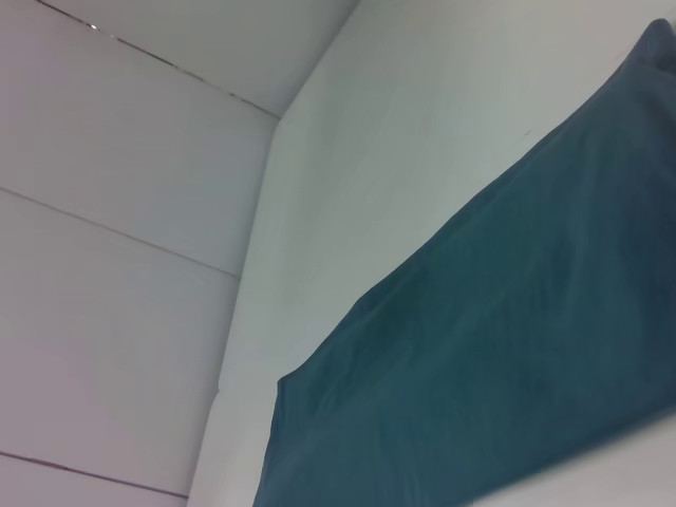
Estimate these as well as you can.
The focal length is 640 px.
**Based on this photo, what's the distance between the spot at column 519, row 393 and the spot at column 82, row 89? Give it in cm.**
104.2

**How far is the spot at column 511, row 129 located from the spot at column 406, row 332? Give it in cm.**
18.5

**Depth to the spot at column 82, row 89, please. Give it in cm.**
116.4

